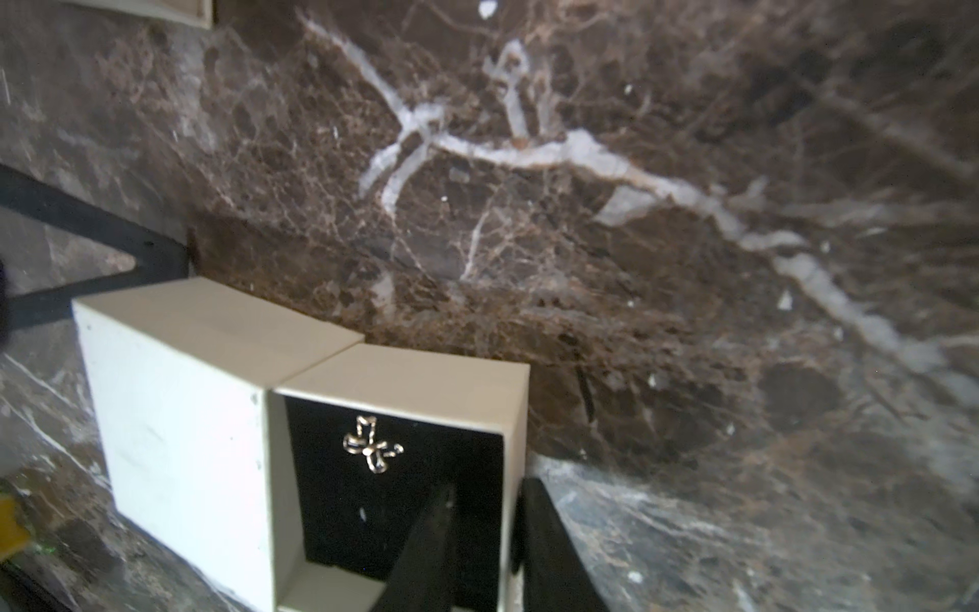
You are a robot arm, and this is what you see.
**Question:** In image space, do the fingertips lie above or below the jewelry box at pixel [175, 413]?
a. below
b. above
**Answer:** a. below

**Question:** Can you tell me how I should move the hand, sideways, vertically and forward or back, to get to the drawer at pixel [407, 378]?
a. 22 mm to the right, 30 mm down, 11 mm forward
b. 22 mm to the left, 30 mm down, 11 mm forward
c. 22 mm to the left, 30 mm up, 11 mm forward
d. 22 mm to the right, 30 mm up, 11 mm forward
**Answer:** c. 22 mm to the left, 30 mm up, 11 mm forward

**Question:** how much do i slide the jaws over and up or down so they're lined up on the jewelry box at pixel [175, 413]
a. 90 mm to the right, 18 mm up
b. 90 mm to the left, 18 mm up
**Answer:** b. 90 mm to the left, 18 mm up

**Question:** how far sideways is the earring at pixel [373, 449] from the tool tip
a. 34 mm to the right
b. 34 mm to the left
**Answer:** b. 34 mm to the left

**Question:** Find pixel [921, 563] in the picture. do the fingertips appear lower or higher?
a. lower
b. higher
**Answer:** b. higher

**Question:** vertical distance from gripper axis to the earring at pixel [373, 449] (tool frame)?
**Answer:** 8 mm up.

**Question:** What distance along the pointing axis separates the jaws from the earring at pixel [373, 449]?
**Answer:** 9 mm.

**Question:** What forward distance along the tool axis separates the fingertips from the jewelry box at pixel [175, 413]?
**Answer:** 11 mm.

